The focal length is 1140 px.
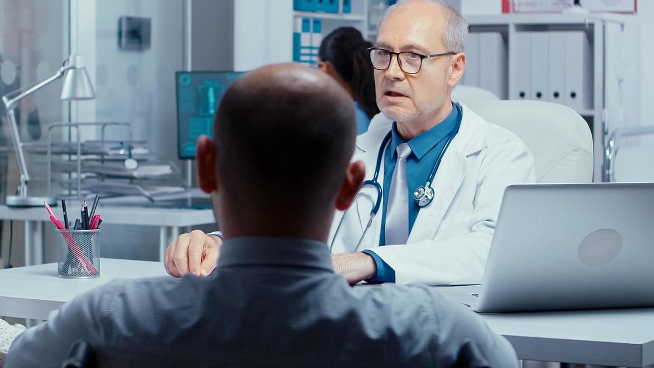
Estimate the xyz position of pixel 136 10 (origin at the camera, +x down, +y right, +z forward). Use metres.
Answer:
(-0.78, -0.86, 5.13)

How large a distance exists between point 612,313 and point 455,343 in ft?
2.47

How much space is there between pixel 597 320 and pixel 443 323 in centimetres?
68

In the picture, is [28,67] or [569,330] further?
[28,67]

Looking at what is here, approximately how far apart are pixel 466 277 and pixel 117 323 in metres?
1.06

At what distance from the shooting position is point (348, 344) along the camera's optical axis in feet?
3.17

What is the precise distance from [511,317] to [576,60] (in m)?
3.52

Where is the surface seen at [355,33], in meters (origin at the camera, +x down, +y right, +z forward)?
(-0.52, 0.10, 3.90)

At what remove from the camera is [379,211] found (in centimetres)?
225

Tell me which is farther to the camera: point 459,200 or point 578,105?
point 578,105

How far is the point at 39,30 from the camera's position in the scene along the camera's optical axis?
446cm

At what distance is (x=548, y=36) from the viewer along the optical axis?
196 inches

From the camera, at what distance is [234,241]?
101 cm

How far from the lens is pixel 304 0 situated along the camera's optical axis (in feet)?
17.4

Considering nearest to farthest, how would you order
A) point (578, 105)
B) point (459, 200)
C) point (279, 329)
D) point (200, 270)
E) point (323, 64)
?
1. point (279, 329)
2. point (200, 270)
3. point (459, 200)
4. point (323, 64)
5. point (578, 105)

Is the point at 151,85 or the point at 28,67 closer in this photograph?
the point at 28,67

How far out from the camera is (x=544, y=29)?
16.9 feet

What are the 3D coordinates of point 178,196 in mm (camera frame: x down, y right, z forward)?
(49, -578, 4427)

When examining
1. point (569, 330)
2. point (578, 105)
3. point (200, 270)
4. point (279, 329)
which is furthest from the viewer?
point (578, 105)

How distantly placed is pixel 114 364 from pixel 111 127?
4.15 meters

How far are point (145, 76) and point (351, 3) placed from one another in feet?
3.86

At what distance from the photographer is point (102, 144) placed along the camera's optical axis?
429 cm

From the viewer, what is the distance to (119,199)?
4.24 metres
